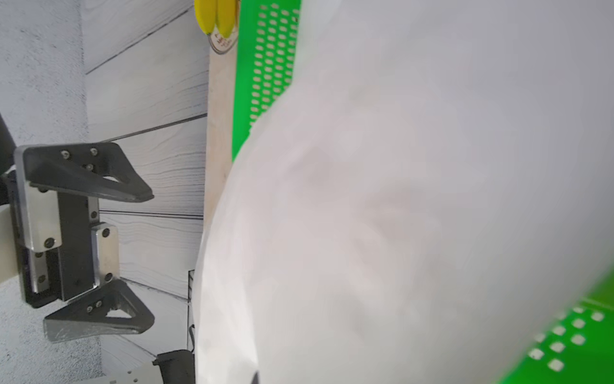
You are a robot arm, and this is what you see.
* **measured depth of pixel x=139, y=245:** 68.4 centimetres
* **the basket located at x=265, y=60 depth estimate:** 31.6 centimetres
* **Euclidean distance pixel x=174, y=92 to pixel x=139, y=245:** 31.9 centimetres
* **pixel x=107, y=291 range from camera:** 24.9 centimetres
* **straight-line distance the basket located at x=265, y=60 to pixel x=1, y=345:** 69.6 centimetres
* **pixel x=85, y=160 or pixel x=174, y=92 nearer camera:** pixel x=85, y=160
* **distance from camera to pixel x=1, y=345:** 55.4 centimetres
* **measured depth of pixel x=133, y=254:** 67.3 centimetres
